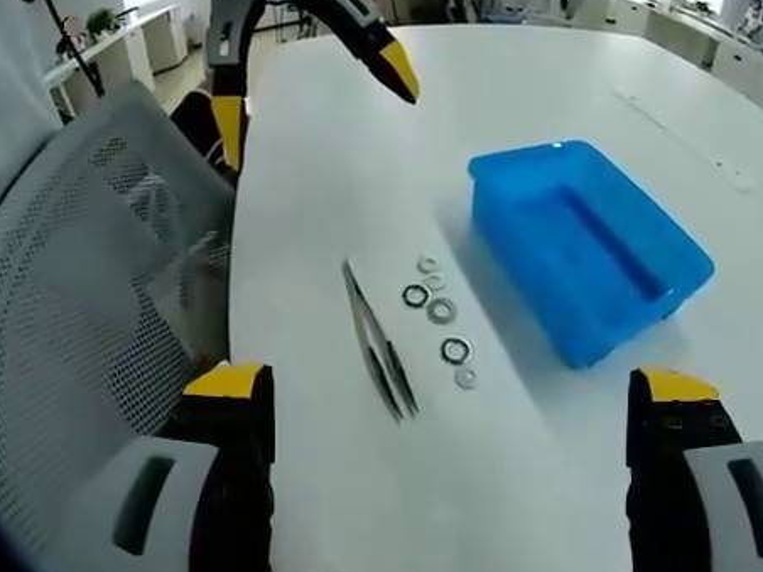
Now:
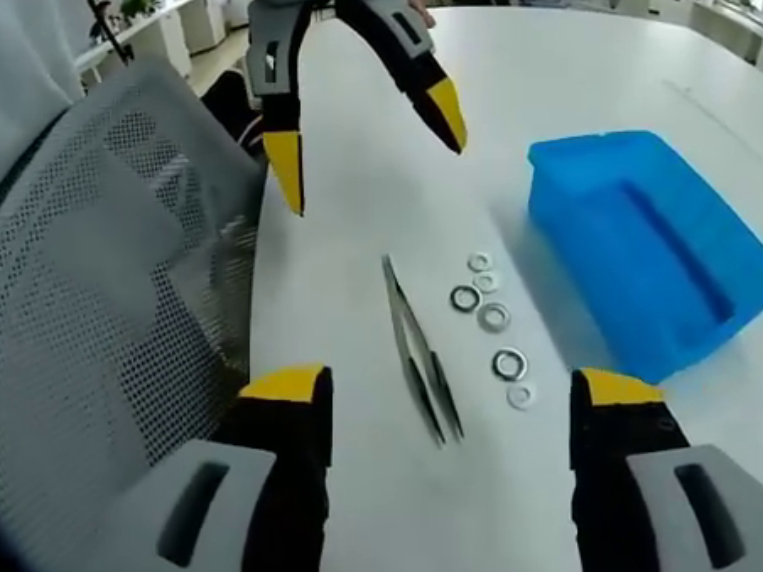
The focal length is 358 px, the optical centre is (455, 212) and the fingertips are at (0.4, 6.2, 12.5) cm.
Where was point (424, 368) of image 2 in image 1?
[382, 356]
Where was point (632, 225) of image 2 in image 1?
[567, 226]
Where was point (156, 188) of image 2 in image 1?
[131, 202]
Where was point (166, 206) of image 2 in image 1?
[141, 219]
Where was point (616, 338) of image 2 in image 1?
[552, 325]
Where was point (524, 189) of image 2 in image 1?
[467, 199]
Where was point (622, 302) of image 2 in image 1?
[551, 292]
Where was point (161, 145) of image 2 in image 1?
[135, 164]
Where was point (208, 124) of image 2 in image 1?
[178, 143]
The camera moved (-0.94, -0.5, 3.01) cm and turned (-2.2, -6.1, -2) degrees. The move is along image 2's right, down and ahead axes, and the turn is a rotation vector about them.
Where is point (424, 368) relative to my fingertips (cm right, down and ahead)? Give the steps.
In image 1: (382, 356)
Lens distortion: small
Corrected for the turn = (382, 356) rotated by (2.2, 6.1, 2) degrees = (417, 336)
Parallax in y = 336 − 368 = -32 px
Pixels from centre = 336 − 212 = 124 px
Depth = (focal length × move down − pixels from centre × move ahead) ÷ parallax = (358 × (-0.5) − 124 × 3.01) ÷ (-32) = (-179 − 373.24) ÷ (-32) = -552.24 ÷ (-32) = 17.3 cm
Right of the camera ≈ -1.6 cm
Down from the camera ≈ 8.1 cm
From the fingertips = (right, down, depth) − fingertips = (-1.6, 8.1, 17.3) − (0.4, 6.2, 12.5) = (-2.0, 1.9, 4.8) cm
If I closed now, would that point be between the fingertips? no
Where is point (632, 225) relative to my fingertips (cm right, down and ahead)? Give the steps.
In image 1: (567, 226)
Lens distortion: too large to triangulate
Estimated depth ≈ 24.8 cm
Right of the camera ≈ 13.4 cm
Down from the camera ≈ 1.0 cm
From the fingertips = (right, down, depth) − fingertips = (13.4, 1.0, 24.8) − (0.4, 6.2, 12.5) = (13.0, -5.2, 12.3) cm
If I closed now, would that point be between the fingertips? no
